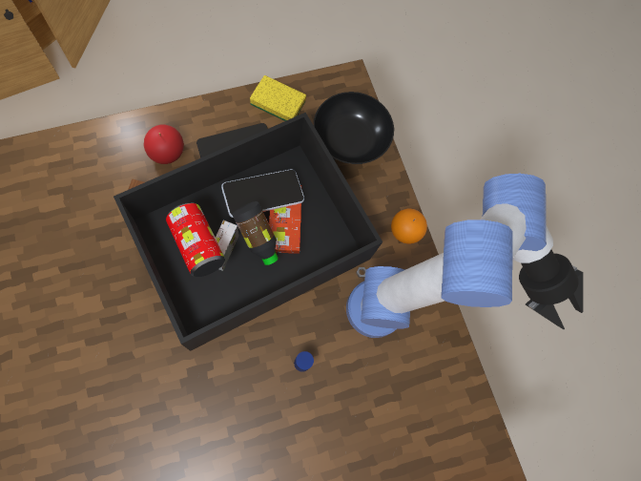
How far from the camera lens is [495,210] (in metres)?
0.734

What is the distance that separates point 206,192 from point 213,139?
0.395 ft

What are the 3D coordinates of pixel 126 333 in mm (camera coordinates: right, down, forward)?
(-371, 178, 977)

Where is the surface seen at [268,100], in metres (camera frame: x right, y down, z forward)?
(-0.114, -0.305, 1.133)

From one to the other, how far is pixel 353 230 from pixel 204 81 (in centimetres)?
127.7

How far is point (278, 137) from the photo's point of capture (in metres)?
1.046

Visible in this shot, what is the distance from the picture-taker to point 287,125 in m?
1.019

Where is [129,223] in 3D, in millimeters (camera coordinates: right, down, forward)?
(-344, -30, 920)

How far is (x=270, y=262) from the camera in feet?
3.311

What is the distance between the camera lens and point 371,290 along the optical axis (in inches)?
35.68

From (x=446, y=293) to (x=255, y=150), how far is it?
53.9 cm

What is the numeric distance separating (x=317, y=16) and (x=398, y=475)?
1.858m

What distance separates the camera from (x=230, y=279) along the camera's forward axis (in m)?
1.028

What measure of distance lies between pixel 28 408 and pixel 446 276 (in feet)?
2.556

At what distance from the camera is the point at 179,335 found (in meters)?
0.871

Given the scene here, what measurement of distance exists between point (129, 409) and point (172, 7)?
5.839 ft

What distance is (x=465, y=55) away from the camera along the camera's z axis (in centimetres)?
221.4

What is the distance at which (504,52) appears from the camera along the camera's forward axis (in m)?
2.240
